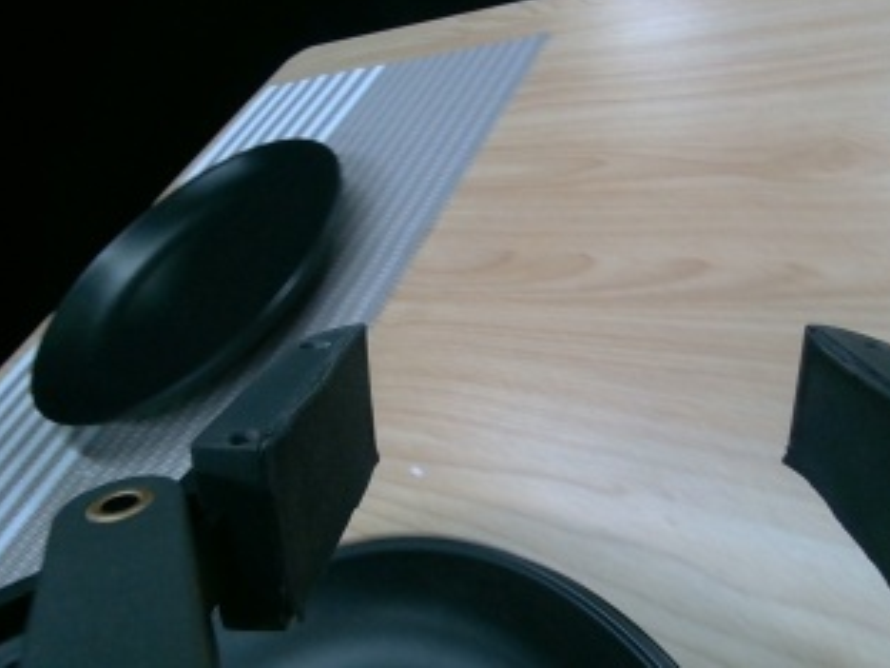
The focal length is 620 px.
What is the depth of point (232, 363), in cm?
32.0
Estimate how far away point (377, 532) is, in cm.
22.5
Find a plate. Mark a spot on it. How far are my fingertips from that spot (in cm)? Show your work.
Where the fingertips would meet: pixel (581, 361), depth ≈ 11.2 cm
Plate: pixel (195, 281), depth ≈ 38.6 cm
Ahead = object depth - fingertip depth = 38.6 - 11.2 = 27.4 cm
Right of the fingertips ≈ -21.9 cm
Down from the fingertips ≈ -3.4 cm
Total distance = √(ahead² + right² + down²) = √(27.4² + (-21.9)² + (-3.4)²) = 35.2 cm
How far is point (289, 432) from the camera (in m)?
0.07
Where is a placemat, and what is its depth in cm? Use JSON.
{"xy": [400, 115], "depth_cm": 42.2}
